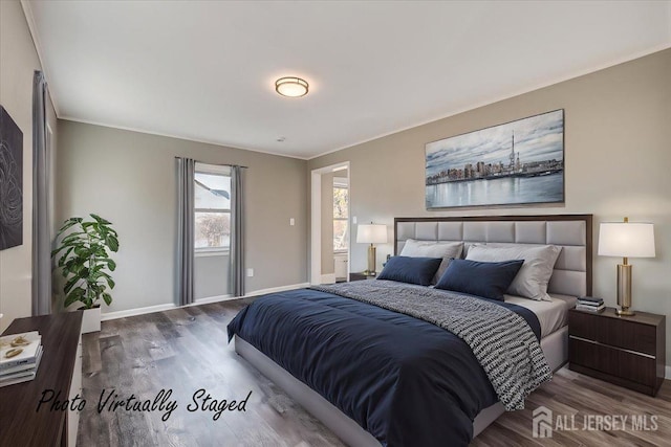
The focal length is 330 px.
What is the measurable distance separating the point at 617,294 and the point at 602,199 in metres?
0.80

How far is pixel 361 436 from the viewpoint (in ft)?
5.76

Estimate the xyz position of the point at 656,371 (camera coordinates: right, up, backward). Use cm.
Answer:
(226, -104, -231)

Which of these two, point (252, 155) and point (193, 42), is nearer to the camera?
point (193, 42)

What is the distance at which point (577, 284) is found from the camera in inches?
116

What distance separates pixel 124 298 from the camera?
4.40 metres

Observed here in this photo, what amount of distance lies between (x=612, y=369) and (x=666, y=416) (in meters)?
0.41

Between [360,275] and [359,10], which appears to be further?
[360,275]

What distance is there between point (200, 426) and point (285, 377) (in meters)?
0.61

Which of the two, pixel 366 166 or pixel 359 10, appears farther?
pixel 366 166

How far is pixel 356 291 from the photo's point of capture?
2998 millimetres

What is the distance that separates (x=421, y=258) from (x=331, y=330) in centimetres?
182

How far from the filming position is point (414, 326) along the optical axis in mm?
2037

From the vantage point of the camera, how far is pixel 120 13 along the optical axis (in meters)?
2.08

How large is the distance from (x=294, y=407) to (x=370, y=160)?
3.67 metres

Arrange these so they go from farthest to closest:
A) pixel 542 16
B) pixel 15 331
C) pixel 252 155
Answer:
pixel 252 155 > pixel 542 16 > pixel 15 331

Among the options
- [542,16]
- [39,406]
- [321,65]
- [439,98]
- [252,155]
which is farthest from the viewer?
[252,155]

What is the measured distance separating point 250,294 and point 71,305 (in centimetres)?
237

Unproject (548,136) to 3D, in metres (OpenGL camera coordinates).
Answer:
(2.03, 0.83, -3.13)

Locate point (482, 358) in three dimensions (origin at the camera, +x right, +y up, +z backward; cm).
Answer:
(82, -75, -184)

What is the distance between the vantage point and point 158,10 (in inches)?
81.0

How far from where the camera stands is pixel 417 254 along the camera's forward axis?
3822 mm

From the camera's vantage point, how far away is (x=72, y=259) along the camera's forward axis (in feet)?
12.4
